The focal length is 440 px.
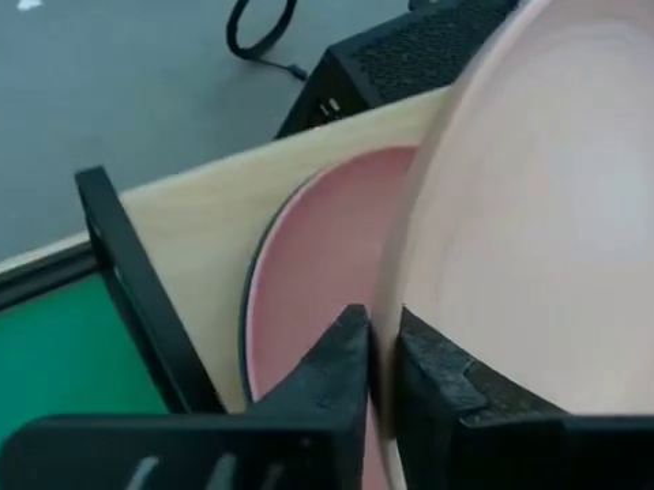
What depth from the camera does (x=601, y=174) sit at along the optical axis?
0.14m

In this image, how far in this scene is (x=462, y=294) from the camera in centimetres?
12.6

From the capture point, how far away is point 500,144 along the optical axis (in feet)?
0.39

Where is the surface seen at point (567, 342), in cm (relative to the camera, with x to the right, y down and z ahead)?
(8.0, 3.3, 14.5)

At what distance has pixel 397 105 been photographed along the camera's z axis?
27.6cm

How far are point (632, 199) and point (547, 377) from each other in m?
0.07

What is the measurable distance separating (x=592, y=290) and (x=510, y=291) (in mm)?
35

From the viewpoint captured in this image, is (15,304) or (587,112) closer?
(587,112)

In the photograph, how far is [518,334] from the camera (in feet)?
0.45

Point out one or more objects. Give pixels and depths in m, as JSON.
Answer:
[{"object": "magenta plate", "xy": [311, 272], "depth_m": 0.228}, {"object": "held plate", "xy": [590, 204], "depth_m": 0.137}]

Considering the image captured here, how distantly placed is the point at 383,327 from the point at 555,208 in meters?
0.08

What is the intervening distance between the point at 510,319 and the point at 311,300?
0.369ft

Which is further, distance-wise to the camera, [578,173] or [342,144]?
[342,144]

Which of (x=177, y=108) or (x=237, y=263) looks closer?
(x=237, y=263)

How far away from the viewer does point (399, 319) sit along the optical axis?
9.1cm

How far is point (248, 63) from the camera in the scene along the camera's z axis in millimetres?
1134

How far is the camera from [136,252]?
18.8 cm

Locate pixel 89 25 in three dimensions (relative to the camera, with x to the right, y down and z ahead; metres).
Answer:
(-0.552, -0.511, 1.028)
